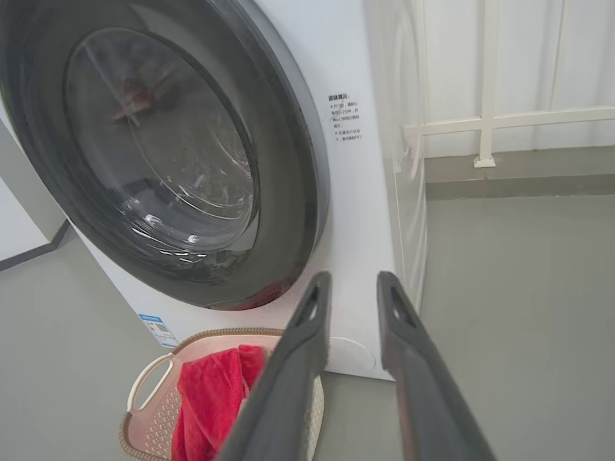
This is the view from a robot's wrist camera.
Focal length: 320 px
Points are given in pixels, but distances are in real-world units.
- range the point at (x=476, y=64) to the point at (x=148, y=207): 91.3 centimeters
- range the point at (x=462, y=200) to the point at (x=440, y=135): 22.9 centimeters
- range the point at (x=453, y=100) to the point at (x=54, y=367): 129.1 centimeters
